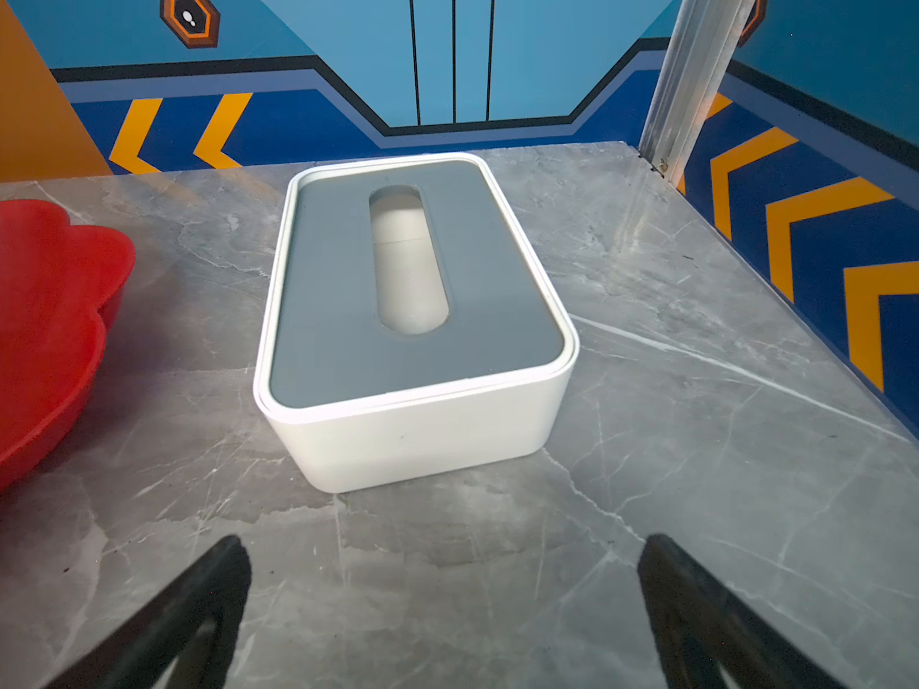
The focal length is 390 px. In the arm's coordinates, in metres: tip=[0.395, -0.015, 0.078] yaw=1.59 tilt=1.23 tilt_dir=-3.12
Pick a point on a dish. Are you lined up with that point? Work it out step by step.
Dish: at (12, 310)
Spot straight below the gripper: (448, 614)
Offset right in the image ≈ -0.267 m
Offset up in the image ≈ 0.148 m
Image right, in the arm's axes = (cos(yaw), sin(yaw)) = (cos(1.59), sin(1.59)) = (-0.019, 1.000)
Image up, in the arm's axes = (-sin(yaw), cos(yaw)) = (-1.000, -0.019)
Move = offset right × image right + offset up × image up = -0.267 × (-0.019, 1.000) + 0.148 × (-1.000, -0.019) = (-0.143, -0.270) m
Target = tip + move = (0.395, -0.015) + (-0.143, -0.270) = (0.252, -0.285) m
Length of the move = √((-0.143)² + (-0.270)²) = 0.306 m
Lined up (within 0.02 m)? 0.306 ≥ 0.02, so no
